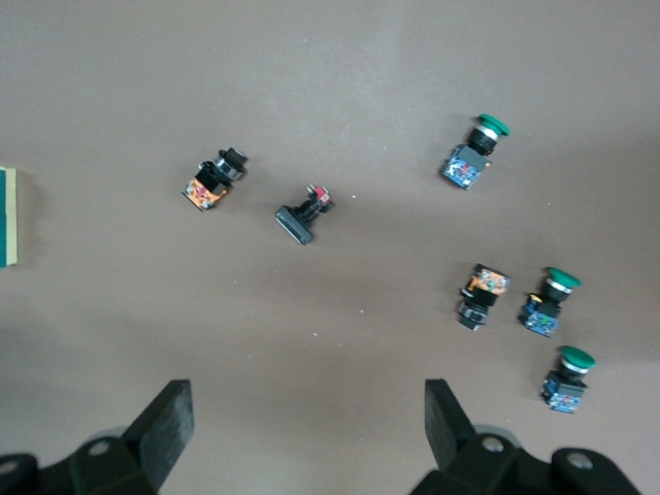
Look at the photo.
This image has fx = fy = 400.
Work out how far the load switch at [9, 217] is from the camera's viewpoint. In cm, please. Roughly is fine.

48 cm

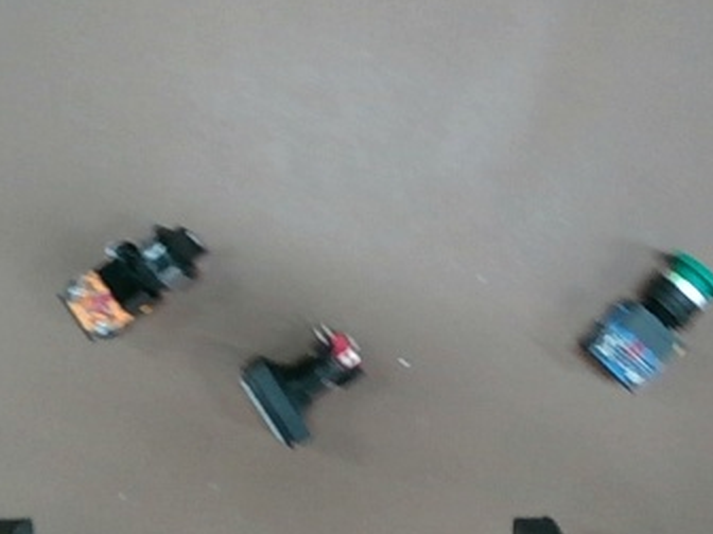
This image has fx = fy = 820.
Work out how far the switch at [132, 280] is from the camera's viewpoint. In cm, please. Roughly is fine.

44 cm

